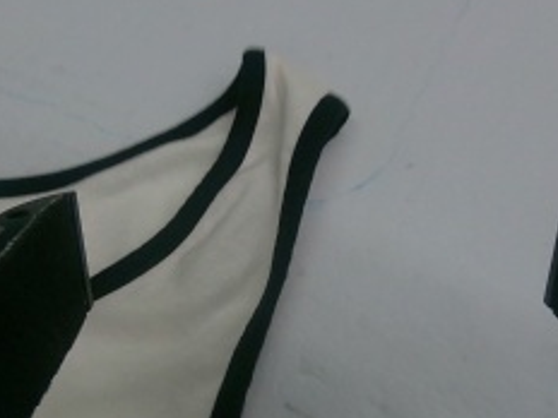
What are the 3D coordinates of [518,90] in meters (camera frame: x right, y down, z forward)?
(0.092, -0.046, 0.205)

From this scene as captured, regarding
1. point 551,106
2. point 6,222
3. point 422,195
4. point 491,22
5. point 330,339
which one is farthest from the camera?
point 491,22

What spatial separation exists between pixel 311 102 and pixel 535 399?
0.125 meters

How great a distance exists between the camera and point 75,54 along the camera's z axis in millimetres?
221

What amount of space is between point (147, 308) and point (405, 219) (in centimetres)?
8.6

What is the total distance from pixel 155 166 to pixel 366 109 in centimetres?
8.2

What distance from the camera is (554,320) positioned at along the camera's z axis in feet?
0.498

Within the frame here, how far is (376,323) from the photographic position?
152 millimetres

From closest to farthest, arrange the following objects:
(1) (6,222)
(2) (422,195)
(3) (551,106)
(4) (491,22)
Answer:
(1) (6,222) → (2) (422,195) → (3) (551,106) → (4) (491,22)

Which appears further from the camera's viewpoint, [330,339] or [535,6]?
[535,6]

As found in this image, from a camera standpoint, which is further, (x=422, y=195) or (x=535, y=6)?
(x=535, y=6)

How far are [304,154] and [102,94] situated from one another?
8.6 cm

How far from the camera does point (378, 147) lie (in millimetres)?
189

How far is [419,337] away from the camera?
5.88 inches

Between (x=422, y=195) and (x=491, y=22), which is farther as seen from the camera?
(x=491, y=22)

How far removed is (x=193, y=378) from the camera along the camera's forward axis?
14.3cm

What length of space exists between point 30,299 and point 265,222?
104mm

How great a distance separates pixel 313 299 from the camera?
0.512 ft

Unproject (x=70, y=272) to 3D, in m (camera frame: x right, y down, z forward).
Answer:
(-0.035, 0.011, 0.086)

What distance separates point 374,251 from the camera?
16.5 cm

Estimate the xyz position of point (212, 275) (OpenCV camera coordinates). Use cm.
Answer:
(-2.0, 2.0, 16.1)

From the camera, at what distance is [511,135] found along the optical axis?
0.629 feet
